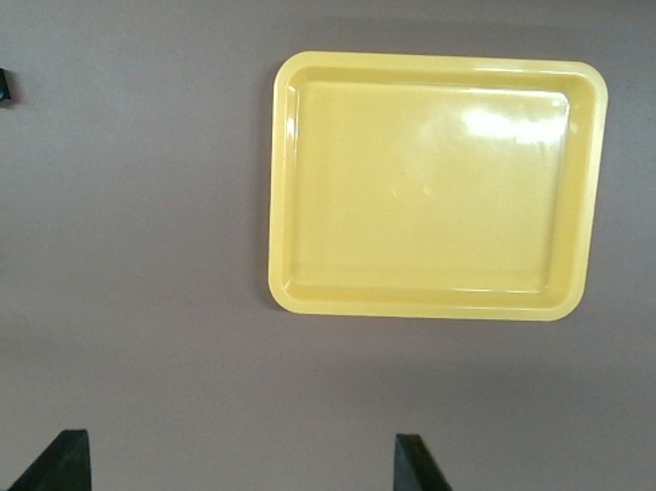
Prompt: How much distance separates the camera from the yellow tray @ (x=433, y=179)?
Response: It's roughly 552 millimetres from the lens.

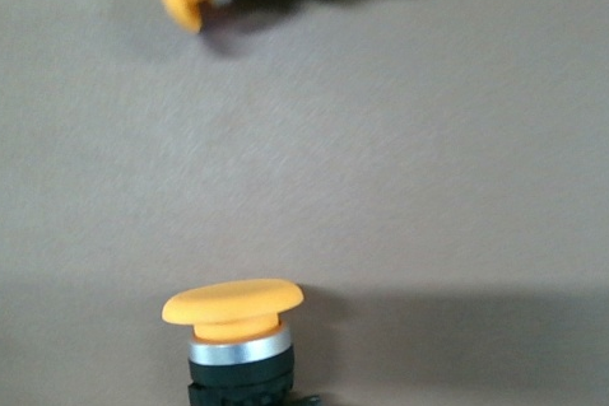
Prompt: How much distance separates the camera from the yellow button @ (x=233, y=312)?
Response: It's roughly 136 millimetres from the lens.

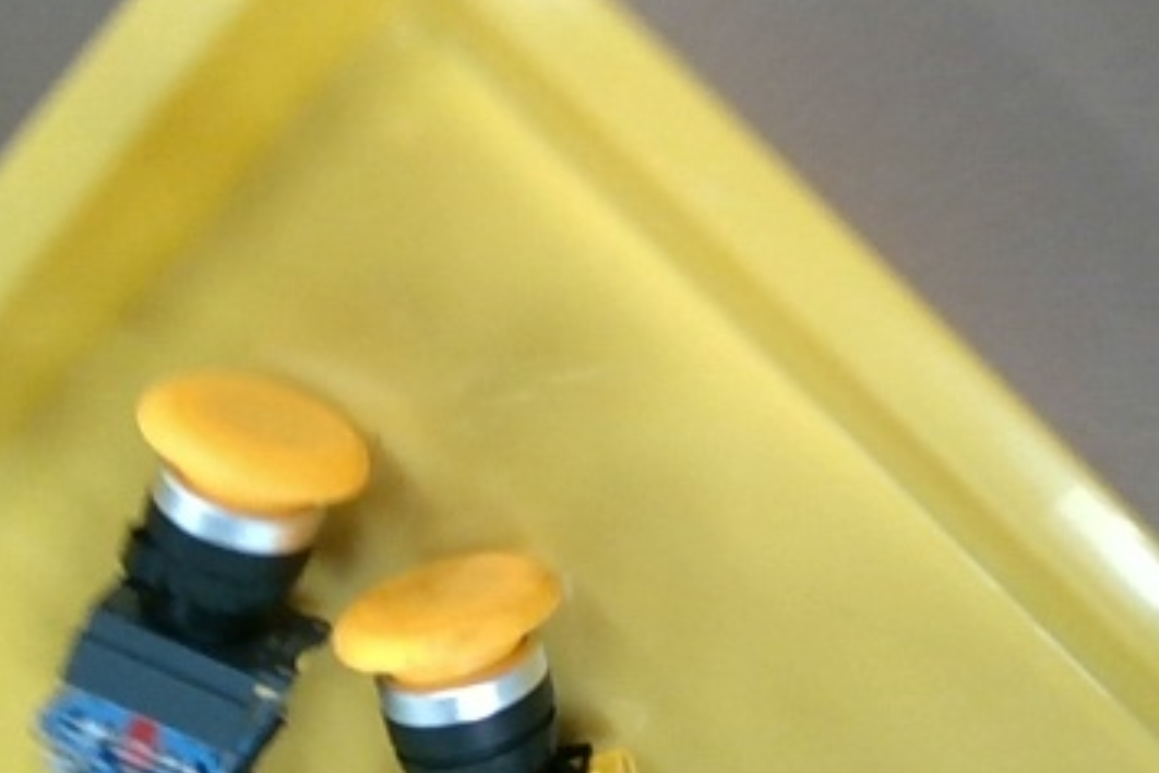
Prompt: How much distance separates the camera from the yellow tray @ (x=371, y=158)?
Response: It's roughly 227 millimetres from the lens.

